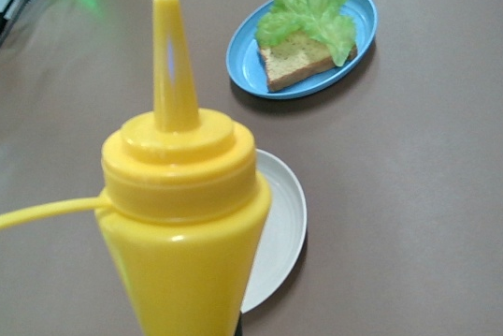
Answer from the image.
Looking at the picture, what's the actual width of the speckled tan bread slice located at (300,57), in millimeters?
79 mm

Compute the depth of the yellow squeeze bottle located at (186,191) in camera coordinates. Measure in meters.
0.075 m

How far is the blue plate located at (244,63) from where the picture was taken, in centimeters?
50.8 cm

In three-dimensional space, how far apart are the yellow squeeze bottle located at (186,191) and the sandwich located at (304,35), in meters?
0.459 m

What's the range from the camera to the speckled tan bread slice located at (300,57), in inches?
18.0 in

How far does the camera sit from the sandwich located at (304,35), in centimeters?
46.9 cm

